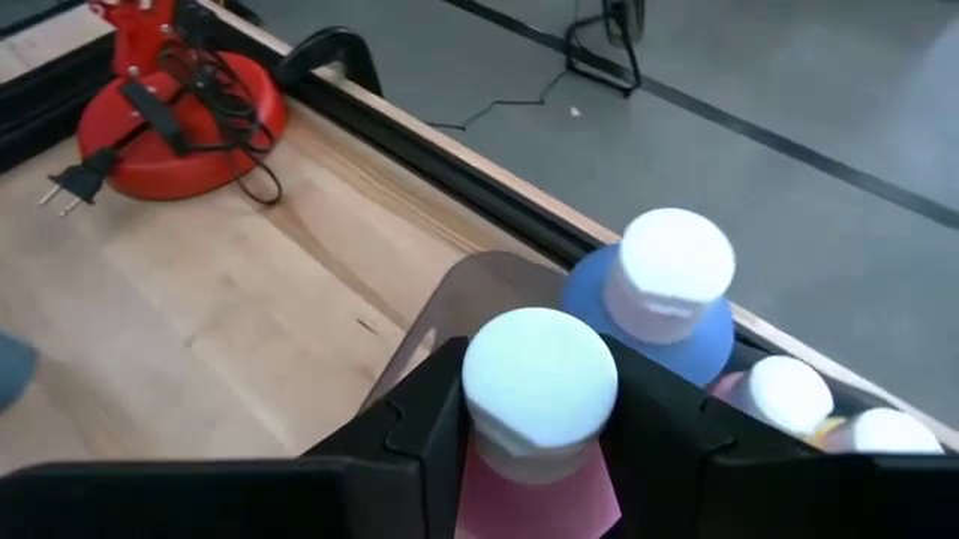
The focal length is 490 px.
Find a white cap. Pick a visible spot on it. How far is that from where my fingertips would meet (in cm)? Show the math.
Where the fingertips would meet: pixel (537, 352), depth ≈ 10.9 cm
White cap: pixel (541, 381), depth ≈ 8.4 cm
Ahead = object depth - fingertip depth = 8.4 - 10.9 = -2.5 cm
Right of the fingertips ≈ -0.2 cm
Down from the fingertips ≈ 0.1 cm
Distance = sqrt(ahead^2 + right^2 + down^2) = sqrt((-2.5)^2 + (-0.2)^2 + 0.1^2) = 2.5 cm
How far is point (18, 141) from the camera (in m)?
0.38
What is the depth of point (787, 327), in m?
1.19
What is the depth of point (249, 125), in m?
0.35
